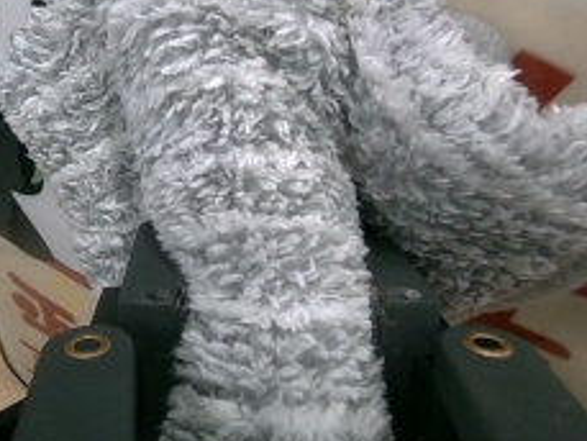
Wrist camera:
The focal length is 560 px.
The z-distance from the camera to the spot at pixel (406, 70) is 8.2 centimetres.
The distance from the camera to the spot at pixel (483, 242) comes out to 9.0 centimetres.
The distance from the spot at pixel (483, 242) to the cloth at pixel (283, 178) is 3.3 centimetres.
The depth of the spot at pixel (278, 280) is 7.8 centimetres.
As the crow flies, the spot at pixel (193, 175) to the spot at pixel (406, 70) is 3.4 centimetres.
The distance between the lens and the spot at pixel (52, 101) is 9.4 centimetres.
